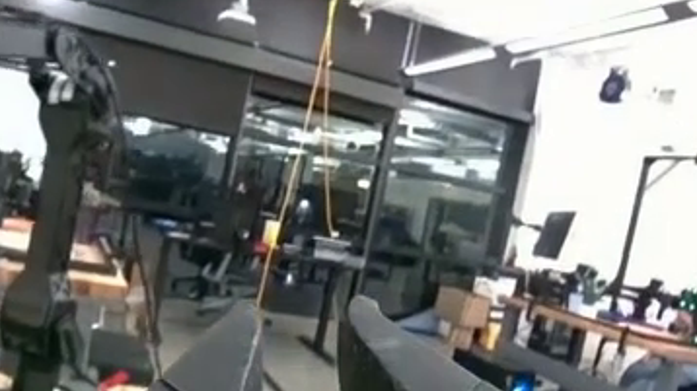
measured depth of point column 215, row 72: 4.433m
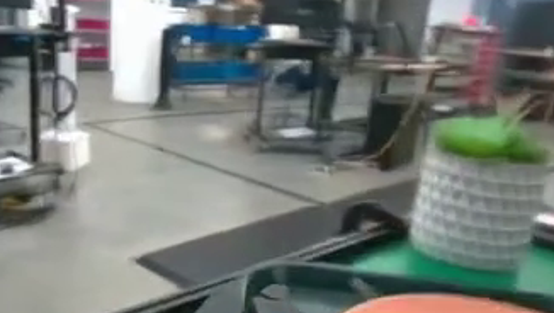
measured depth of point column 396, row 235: 0.758m
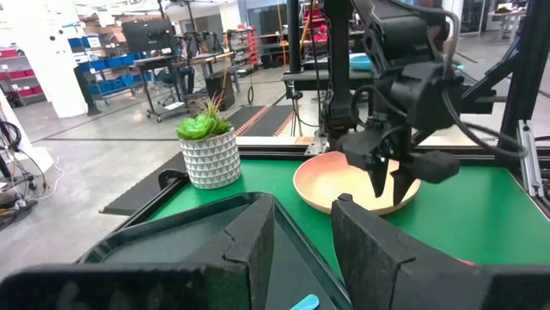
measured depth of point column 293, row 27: 1.002m
